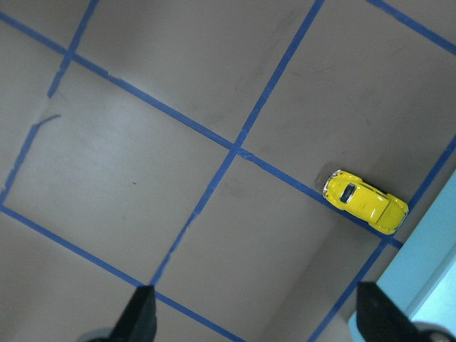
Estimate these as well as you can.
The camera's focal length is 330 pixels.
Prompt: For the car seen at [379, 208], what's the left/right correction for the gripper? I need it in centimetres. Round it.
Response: right: 17

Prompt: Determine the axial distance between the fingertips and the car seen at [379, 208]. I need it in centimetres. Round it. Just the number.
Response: 24

